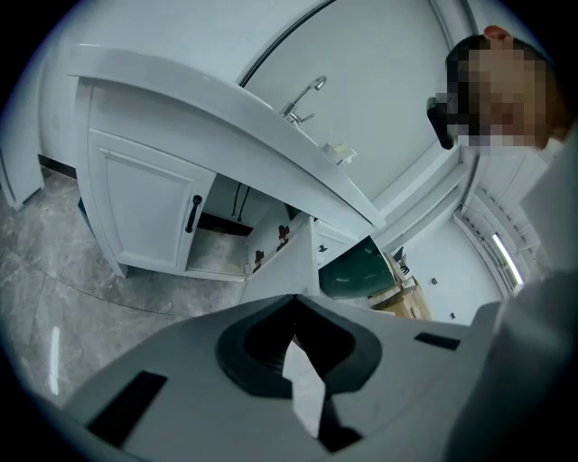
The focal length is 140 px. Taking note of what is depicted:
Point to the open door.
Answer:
(284, 266)

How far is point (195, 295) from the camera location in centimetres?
57.0

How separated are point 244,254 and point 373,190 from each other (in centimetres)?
138.4

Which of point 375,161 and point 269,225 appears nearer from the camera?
point 269,225

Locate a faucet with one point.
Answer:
[302,95]

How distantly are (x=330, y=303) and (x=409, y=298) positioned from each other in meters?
2.210

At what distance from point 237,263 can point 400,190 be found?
1.632 metres

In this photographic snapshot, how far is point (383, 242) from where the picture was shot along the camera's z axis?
212.6 cm

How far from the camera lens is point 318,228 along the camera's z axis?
0.424 metres

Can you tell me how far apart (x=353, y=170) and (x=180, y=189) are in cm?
117.6

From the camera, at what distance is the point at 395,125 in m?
0.765

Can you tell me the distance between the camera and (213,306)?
59.6 cm

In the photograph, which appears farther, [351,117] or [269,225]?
[351,117]

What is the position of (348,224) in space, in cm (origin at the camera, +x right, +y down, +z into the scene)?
(20.7, -1.9, 47.5)

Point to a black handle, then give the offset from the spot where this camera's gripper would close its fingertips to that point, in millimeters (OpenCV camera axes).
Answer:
[191, 214], offset (-223, -86, 146)

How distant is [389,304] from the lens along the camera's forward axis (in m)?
1.523

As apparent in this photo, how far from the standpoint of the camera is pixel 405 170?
3.806ft

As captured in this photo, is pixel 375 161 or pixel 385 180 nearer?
pixel 375 161

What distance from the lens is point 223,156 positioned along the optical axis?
208 mm

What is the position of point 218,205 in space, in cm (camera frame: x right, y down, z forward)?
(-43.1, -14.3, 74.1)
